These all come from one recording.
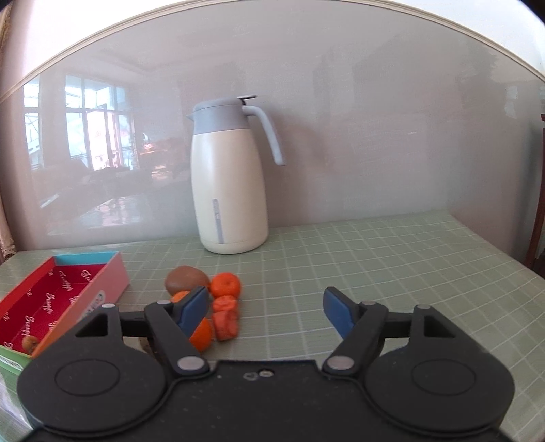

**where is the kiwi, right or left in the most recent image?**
Left.

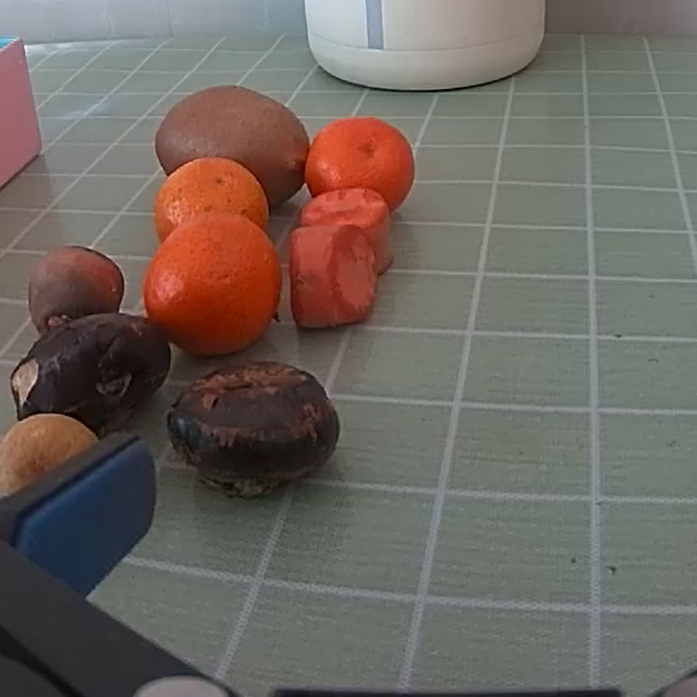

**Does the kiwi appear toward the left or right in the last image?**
Left.

